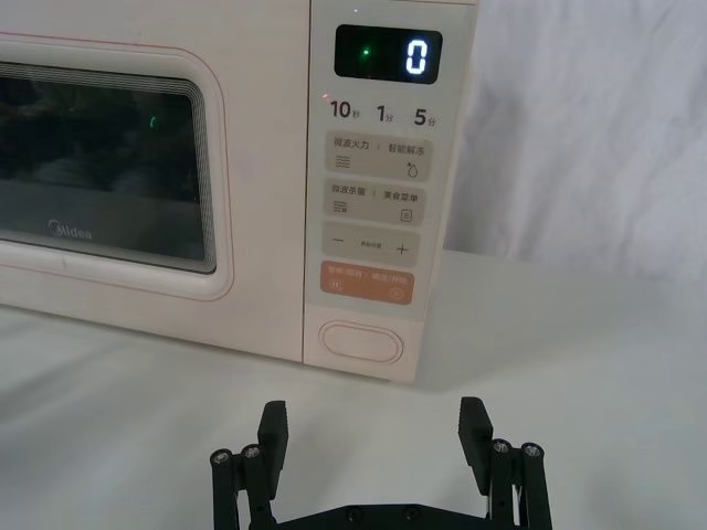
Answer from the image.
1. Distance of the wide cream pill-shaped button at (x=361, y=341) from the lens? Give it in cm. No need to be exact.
29cm
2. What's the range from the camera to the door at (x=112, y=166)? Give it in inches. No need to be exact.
11in
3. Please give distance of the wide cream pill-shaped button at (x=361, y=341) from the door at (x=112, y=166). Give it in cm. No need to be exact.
20cm
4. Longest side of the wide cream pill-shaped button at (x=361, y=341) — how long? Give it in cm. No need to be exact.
6cm
